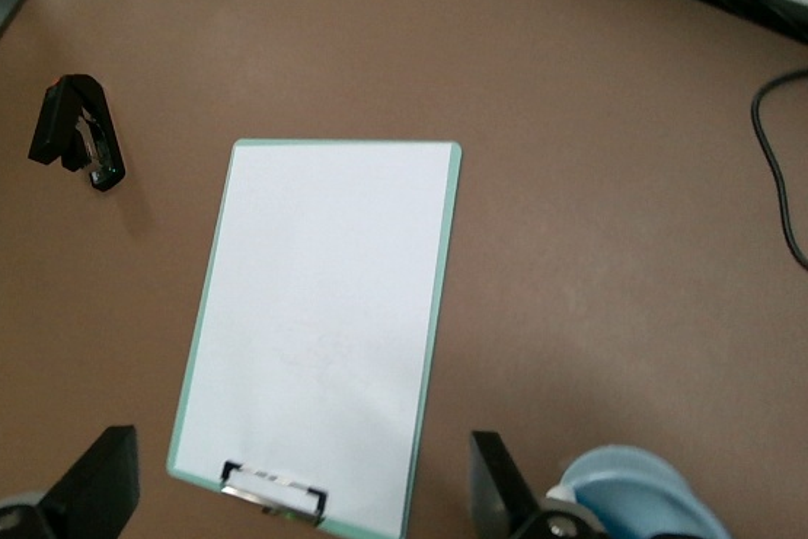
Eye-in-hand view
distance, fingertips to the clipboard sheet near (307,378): 29.5 centimetres
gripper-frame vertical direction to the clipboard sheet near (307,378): down
